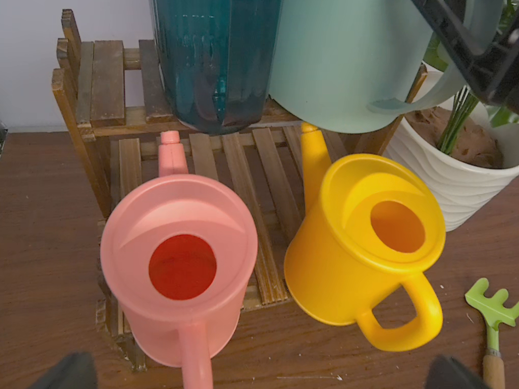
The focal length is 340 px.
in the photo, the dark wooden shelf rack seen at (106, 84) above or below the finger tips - above
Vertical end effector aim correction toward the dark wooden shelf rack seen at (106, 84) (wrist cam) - up
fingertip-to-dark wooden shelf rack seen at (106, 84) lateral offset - left: 12.3 cm
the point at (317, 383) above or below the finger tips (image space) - below
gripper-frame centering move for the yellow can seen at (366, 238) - right: 7.5 cm, down: 6.2 cm
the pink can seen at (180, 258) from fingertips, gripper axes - left: 4.8 cm, down: 6.1 cm, forward: 10.7 cm
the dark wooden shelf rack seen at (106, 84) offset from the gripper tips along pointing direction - 21.6 cm
